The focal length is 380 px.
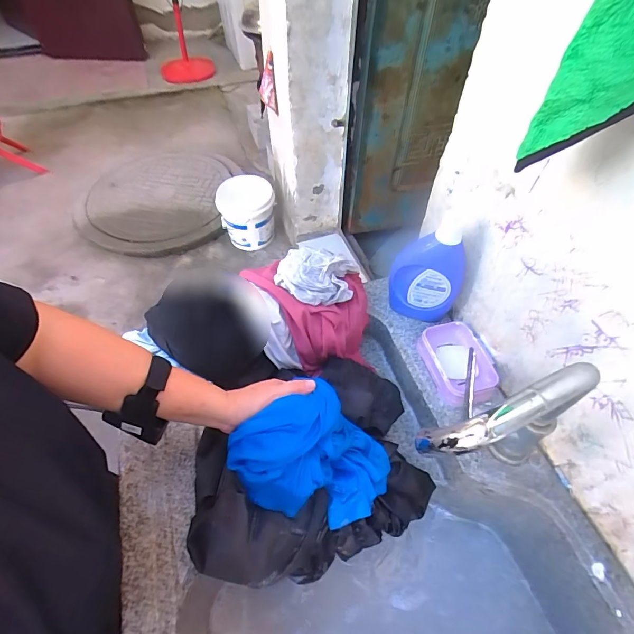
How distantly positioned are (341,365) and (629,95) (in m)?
0.44

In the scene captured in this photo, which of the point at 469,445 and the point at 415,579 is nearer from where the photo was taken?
the point at 469,445

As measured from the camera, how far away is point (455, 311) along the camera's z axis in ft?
2.10

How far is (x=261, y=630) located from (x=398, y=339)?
1.562ft

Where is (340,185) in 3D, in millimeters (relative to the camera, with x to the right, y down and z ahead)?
(104, -583, 1687)

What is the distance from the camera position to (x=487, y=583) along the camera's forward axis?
56.7 centimetres

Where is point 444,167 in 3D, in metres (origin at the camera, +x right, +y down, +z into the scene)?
(0.195, -0.229, 0.583)

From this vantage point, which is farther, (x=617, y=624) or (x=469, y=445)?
(x=617, y=624)

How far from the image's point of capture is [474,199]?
21.13 inches

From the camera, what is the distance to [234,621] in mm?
548

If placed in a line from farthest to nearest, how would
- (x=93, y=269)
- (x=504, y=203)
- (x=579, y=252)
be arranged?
1. (x=93, y=269)
2. (x=504, y=203)
3. (x=579, y=252)

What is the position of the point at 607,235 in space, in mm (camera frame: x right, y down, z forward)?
(281, -78, 368)

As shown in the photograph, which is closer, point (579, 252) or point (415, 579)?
point (579, 252)

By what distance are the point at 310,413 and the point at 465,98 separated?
1.451 ft

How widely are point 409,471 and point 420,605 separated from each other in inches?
8.26

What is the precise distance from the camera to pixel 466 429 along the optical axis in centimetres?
29.5

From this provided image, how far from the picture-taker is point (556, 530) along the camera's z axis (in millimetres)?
474

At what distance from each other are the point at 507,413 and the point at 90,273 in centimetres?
210.4

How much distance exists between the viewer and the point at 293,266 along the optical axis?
578 millimetres

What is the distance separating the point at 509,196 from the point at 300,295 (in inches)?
12.14

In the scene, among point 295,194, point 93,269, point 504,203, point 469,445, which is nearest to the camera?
point 469,445

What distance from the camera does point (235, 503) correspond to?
16.70 inches

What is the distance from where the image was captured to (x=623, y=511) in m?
0.42
